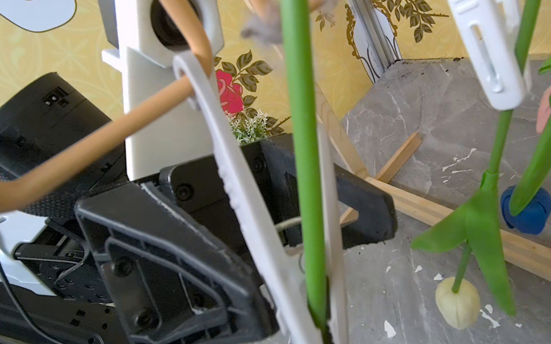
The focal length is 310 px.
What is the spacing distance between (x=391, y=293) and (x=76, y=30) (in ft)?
2.120

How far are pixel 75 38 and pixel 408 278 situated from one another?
651 millimetres

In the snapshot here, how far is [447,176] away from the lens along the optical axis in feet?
1.511

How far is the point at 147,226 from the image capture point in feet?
0.360

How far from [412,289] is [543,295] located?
13.9cm

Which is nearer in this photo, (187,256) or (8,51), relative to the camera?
(187,256)

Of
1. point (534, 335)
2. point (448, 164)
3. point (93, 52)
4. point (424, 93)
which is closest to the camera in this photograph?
point (534, 335)

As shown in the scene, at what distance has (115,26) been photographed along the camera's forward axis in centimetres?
13.9

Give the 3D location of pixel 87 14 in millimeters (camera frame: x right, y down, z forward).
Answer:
(-313, -247, 587)

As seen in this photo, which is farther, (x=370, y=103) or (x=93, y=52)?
(x=370, y=103)

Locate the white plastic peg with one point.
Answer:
[250,221]

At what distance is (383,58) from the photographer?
820 millimetres

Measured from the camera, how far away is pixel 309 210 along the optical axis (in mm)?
72

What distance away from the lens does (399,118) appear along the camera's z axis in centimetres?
63.5

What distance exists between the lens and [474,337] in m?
0.296

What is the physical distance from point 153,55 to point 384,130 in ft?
1.925

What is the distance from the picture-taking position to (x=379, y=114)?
690 millimetres

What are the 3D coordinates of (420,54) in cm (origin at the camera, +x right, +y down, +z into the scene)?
(37.0, -27.4, 75.4)
